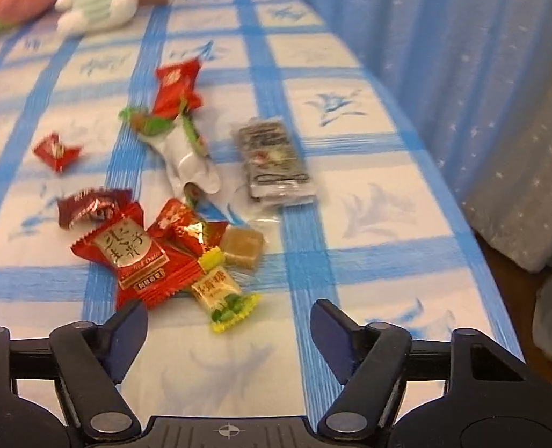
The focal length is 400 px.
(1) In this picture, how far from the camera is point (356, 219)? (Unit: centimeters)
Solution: about 26.9 centimeters
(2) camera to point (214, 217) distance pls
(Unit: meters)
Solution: about 0.265 meters
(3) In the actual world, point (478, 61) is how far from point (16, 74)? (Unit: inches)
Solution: about 34.7 inches
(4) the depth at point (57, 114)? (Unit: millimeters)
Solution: about 337 millimeters
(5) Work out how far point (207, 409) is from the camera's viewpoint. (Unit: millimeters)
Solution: about 184 millimeters
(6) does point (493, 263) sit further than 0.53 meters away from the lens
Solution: yes
